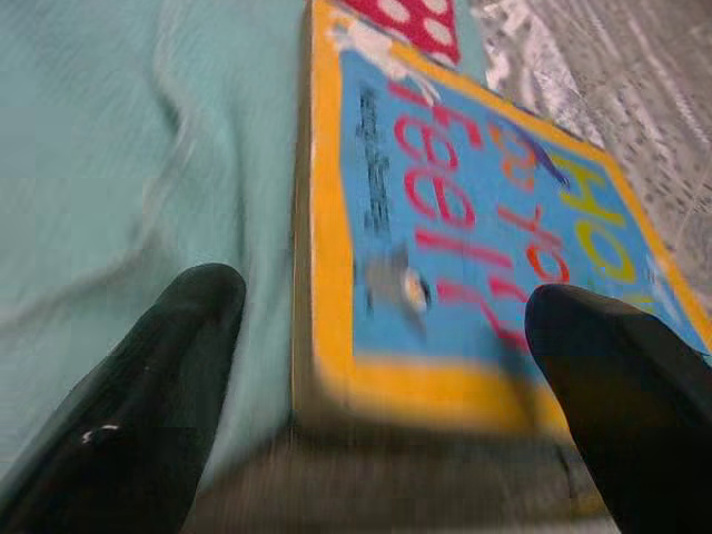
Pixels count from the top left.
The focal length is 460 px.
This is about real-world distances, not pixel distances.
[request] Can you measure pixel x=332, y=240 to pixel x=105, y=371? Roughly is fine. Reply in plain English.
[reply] Around 52 mm, point to point.
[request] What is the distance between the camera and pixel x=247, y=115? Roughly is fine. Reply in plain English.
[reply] Close to 119 mm.
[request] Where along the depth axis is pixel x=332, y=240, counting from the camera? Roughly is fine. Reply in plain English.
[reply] I'd estimate 101 mm.
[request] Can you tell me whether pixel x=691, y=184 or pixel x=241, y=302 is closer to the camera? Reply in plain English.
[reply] Pixel x=241, y=302 is closest.
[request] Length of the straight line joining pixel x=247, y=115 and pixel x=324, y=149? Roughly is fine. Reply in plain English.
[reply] Estimated: 23 mm.
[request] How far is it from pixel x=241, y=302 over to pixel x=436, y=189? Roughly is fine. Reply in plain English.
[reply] Straight line: 68 mm.
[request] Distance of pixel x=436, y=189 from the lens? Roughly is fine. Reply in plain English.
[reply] That's 133 mm.
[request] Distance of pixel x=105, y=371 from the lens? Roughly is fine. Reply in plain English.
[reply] The depth is 61 mm.
